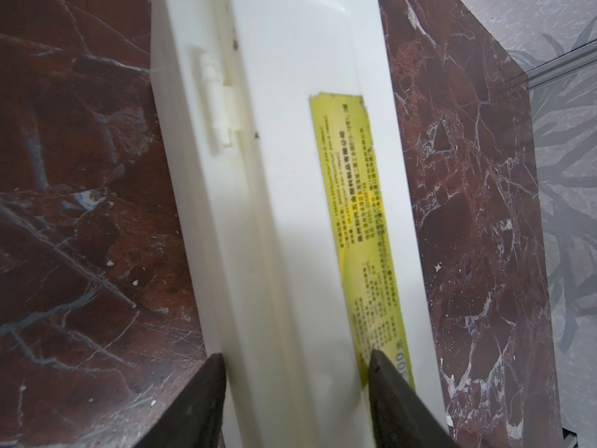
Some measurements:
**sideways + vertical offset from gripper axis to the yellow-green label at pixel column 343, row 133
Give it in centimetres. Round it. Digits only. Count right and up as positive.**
[2, 7]

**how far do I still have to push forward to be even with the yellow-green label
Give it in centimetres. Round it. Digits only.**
4

